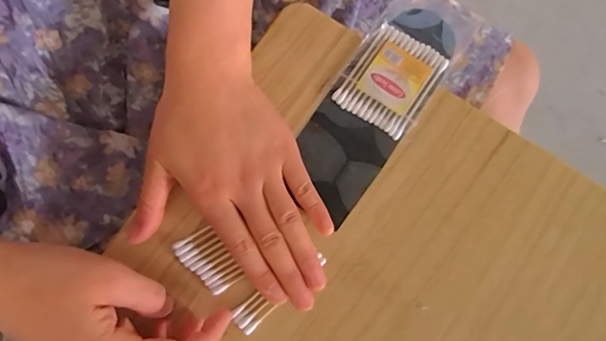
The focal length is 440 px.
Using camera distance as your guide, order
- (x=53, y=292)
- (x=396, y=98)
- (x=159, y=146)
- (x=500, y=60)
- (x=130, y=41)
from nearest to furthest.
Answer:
(x=53, y=292) < (x=159, y=146) < (x=396, y=98) < (x=130, y=41) < (x=500, y=60)

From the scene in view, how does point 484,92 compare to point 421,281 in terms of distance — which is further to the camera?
point 484,92

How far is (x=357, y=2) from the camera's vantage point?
1.182ft

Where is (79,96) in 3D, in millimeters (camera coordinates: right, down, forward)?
(-183, -60, 359)

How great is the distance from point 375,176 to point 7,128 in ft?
0.859

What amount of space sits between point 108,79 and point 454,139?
0.282 meters

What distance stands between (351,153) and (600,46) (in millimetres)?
814

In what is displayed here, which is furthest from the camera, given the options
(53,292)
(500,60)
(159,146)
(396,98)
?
(500,60)

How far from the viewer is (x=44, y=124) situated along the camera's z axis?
324mm

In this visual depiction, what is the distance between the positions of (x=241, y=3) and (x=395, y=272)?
204 millimetres

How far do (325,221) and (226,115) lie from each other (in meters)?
0.094

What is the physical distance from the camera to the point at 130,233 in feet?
0.962

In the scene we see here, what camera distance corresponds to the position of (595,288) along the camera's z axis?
0.969ft

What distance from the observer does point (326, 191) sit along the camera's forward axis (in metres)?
0.309

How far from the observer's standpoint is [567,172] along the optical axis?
0.304 metres

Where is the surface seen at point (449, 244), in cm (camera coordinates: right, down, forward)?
(10.1, 5.1, 30.0)

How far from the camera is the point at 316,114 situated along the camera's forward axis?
0.317 metres

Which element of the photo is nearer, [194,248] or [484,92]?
[194,248]

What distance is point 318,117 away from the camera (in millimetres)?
317

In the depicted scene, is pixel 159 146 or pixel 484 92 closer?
pixel 159 146

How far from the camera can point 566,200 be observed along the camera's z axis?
0.302 metres

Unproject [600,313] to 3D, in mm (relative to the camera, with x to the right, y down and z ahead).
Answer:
(201, 96, 294)

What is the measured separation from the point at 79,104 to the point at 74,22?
0.068m
